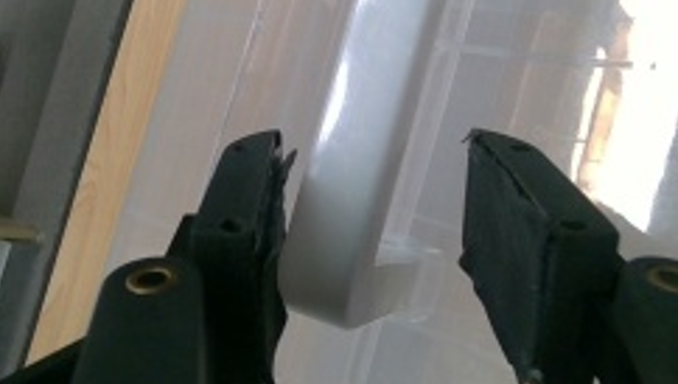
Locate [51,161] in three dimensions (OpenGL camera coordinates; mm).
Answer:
(-720, 78, -1487)

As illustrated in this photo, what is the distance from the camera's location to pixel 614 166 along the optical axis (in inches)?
10.91

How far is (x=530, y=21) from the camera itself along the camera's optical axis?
0.306 metres

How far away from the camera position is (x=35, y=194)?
59.09 inches

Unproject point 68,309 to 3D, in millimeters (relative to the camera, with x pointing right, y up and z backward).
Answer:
(-207, -89, -462)

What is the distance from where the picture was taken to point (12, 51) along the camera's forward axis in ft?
5.438

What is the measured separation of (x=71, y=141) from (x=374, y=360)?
1.334m

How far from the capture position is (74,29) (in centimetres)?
152.8

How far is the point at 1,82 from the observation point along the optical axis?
1662mm

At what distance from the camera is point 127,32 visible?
47.6 centimetres

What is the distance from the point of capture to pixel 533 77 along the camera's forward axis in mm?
303

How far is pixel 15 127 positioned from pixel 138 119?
134.8 cm

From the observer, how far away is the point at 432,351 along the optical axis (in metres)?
0.315

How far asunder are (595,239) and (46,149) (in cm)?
163.4

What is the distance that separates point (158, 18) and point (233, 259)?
428 mm

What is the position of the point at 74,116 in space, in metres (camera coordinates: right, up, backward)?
(-0.658, 0.188, -1.468)
